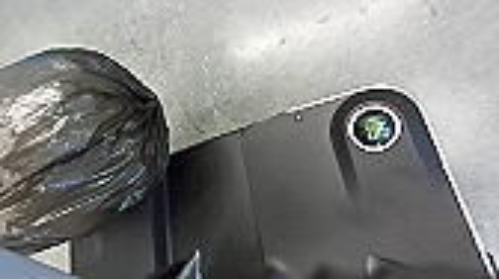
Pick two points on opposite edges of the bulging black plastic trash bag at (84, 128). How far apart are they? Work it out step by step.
Physical size ≈ 22.8 cm
Edge pixels: (84, 51), (84, 232)
Size in pixels = 232 - 51 = 181 px
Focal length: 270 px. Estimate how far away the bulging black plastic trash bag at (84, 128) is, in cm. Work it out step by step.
Depth = focal length * physical size / size in pixels = 270 * 22.8 / 181 = 34.0 cm
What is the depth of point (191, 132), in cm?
75.0
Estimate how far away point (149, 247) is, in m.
0.441
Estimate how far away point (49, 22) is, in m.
1.035
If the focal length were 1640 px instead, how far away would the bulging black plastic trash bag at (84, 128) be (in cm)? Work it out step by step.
Depth = focal length * physical size / size in pixels = 1640 * 22.8 / 181 = 206.6 cm
